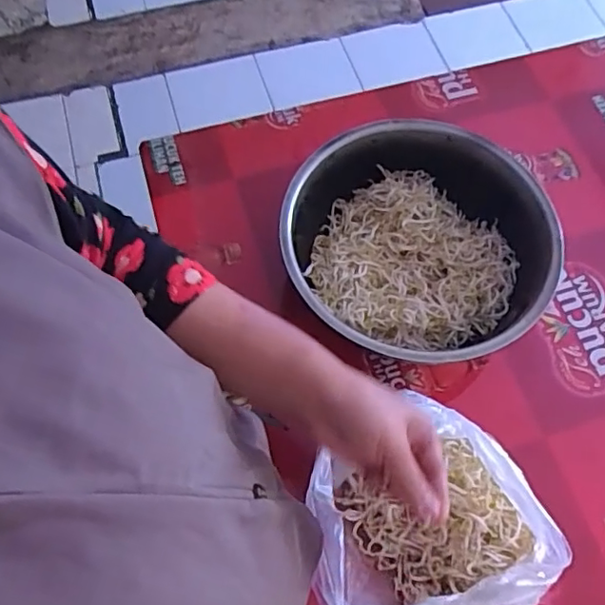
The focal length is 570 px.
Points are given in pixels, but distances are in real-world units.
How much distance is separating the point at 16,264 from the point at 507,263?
22.44 inches

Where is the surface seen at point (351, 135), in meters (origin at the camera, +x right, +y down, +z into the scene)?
(0.056, -0.190, 0.651)

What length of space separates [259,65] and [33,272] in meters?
1.786

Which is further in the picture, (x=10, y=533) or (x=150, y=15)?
(x=150, y=15)

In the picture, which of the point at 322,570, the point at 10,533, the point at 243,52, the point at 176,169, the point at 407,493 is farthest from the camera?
the point at 243,52

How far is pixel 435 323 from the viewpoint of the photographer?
2.118 ft

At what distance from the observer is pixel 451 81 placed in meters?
0.842

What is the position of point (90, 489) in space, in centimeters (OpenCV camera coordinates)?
(-8.4, 7.4, 22.6)

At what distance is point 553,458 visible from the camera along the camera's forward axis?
0.618 metres

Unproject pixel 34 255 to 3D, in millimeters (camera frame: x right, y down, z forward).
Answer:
(-114, -20, 243)

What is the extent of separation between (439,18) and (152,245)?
5.980 ft

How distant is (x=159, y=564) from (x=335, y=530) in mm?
286

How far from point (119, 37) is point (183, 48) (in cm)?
21.0

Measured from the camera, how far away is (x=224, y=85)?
1841 millimetres

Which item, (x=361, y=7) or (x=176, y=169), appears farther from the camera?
(x=361, y=7)

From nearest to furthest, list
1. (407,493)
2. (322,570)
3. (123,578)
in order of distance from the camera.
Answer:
(123,578) < (407,493) < (322,570)

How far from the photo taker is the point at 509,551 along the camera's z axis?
0.552 metres

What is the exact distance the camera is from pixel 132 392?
26.2 cm

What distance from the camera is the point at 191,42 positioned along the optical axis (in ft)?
6.198

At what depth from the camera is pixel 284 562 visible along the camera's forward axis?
1.251ft

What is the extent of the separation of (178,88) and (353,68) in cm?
57.7

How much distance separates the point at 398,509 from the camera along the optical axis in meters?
0.570

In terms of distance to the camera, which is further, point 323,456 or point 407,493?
point 323,456
